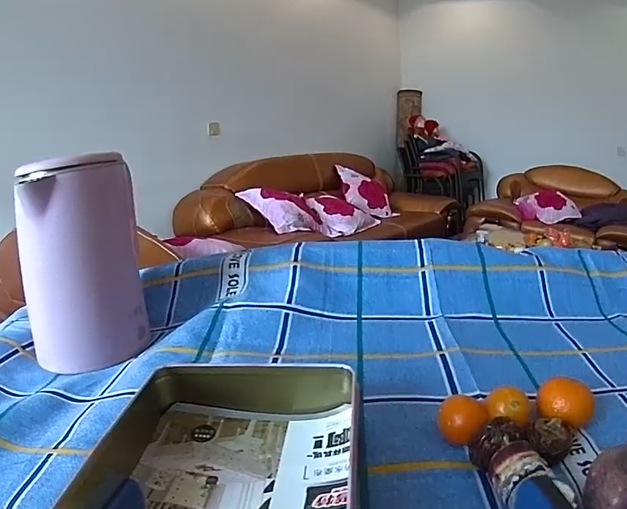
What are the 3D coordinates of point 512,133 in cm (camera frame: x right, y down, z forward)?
(188.6, -126.4, 397.9)

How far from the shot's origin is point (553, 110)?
3.709 m

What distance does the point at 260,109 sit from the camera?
3.116 meters

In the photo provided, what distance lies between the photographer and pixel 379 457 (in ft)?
0.881

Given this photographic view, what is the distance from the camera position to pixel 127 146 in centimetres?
235.7

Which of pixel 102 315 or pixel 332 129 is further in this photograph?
pixel 332 129

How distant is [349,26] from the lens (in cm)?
379.7

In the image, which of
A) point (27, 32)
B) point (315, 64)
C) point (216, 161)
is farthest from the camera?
point (315, 64)

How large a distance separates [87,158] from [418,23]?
4.805 metres

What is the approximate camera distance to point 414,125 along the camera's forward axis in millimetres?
4192

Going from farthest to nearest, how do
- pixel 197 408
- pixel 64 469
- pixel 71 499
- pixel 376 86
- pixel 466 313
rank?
pixel 376 86, pixel 466 313, pixel 197 408, pixel 64 469, pixel 71 499

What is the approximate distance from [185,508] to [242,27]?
323.5cm

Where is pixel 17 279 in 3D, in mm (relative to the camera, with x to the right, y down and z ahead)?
(-1143, 36, 1469)

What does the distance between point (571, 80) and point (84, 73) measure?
3948 mm

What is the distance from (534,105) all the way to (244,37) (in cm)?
270.9

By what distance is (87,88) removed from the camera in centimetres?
210.7

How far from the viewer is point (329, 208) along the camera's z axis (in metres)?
2.759

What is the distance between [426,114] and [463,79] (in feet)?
1.798

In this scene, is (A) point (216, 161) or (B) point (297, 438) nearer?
(B) point (297, 438)

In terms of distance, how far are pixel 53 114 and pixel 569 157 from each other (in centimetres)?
406.8

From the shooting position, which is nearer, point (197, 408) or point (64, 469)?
point (64, 469)

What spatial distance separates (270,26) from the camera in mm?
3086

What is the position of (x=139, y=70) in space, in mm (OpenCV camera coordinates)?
(-996, -1121, 2347)
